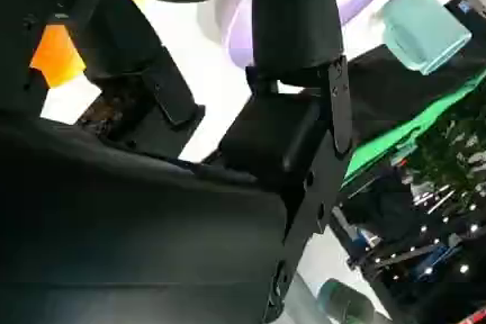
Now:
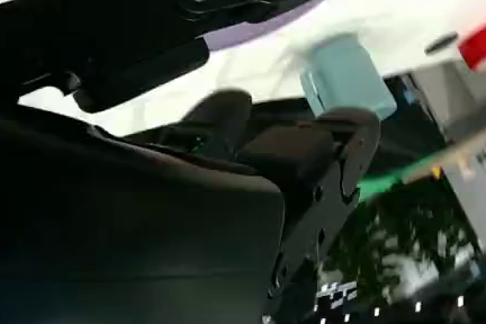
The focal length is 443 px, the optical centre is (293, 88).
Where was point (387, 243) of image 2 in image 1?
[468, 143]
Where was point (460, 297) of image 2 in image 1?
out of view
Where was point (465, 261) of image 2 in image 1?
out of view
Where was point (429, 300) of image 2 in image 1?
out of view
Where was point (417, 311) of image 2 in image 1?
out of view
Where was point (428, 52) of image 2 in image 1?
out of view
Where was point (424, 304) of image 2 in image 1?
out of view
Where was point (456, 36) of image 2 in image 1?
out of view
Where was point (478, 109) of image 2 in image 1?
out of view
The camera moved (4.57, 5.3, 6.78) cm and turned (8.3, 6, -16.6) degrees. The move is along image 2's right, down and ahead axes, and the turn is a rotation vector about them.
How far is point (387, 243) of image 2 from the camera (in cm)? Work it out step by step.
In image 1: (468, 143)
Lens distortion: small
With the camera's turn undone = (468, 143) rotated by (-8.3, -6, 16.6) degrees = (390, 248)
Shift in y = 248 - 243 = 5 px, too small to triangulate
Estimated depth ≈ 387.6 cm
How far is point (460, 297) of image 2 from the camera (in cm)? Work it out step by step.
In image 1: out of view, so can't triangulate
Estimated depth ≈ 374.8 cm
